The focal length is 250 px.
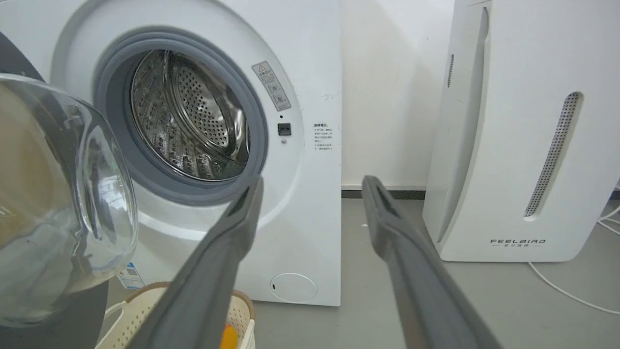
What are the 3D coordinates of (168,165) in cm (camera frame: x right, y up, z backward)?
(-33.9, 2.3, -59.1)

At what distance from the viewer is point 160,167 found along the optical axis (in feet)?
1.864

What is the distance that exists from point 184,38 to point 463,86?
569 millimetres

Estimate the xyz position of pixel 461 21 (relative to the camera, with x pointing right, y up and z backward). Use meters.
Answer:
(0.340, 0.345, -0.548)

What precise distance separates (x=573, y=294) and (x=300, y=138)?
2.669 ft

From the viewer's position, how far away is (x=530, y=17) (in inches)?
16.47

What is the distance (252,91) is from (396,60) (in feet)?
1.923

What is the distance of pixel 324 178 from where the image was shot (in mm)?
447

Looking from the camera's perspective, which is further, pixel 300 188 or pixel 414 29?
pixel 414 29

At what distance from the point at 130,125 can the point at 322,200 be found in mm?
443

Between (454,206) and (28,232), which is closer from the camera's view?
(28,232)

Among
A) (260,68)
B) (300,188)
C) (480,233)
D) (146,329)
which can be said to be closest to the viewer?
(146,329)

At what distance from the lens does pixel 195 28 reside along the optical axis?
371 mm

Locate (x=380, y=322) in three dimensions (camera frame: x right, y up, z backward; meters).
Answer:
(0.170, -0.361, -0.615)

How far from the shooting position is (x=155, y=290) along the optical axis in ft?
1.813

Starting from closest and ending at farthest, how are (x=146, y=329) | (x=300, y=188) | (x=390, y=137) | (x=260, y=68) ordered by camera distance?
(x=146, y=329), (x=260, y=68), (x=300, y=188), (x=390, y=137)

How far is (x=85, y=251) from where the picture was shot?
0.835ft

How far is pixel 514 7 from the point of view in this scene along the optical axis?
1.369 feet

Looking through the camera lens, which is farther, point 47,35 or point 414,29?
point 414,29

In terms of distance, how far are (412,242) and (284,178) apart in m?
0.408

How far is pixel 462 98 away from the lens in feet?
1.867

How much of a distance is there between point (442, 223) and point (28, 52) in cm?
100.1

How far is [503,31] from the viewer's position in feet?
1.438
